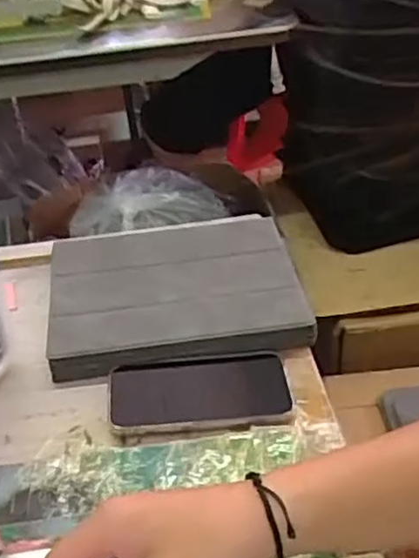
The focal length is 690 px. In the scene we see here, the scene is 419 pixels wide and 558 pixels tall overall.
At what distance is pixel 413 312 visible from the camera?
1224mm

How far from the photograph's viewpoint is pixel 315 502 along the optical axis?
372mm

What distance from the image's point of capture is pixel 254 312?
1.987 feet

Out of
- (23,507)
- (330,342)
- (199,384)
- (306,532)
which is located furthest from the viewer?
(330,342)

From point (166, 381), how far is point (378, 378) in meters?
0.605

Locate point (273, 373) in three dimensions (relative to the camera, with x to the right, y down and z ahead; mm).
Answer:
(56, 84, 607)

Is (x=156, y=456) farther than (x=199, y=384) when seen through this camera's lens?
No

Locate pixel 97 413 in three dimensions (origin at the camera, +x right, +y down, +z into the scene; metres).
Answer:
(-0.091, 0.110, 0.551)

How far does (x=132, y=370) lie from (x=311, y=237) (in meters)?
0.877

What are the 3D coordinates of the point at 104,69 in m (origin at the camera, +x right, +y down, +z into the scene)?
(-0.180, -0.358, 1.176)

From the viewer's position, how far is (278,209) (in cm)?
145.6

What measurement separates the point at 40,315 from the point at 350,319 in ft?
2.214

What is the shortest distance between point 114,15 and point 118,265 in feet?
2.373

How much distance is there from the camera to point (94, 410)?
21.83 inches

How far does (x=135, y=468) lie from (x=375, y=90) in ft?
3.357

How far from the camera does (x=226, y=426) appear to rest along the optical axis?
0.537 meters

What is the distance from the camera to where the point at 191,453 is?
1.659 feet

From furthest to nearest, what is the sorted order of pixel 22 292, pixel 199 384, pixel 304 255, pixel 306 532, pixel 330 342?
pixel 304 255
pixel 330 342
pixel 22 292
pixel 199 384
pixel 306 532

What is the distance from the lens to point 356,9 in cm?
123.2

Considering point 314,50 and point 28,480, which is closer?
point 28,480

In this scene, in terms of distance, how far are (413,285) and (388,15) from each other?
1.643ft

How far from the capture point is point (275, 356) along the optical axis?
1.971ft

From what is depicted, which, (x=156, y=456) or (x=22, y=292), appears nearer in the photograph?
(x=156, y=456)
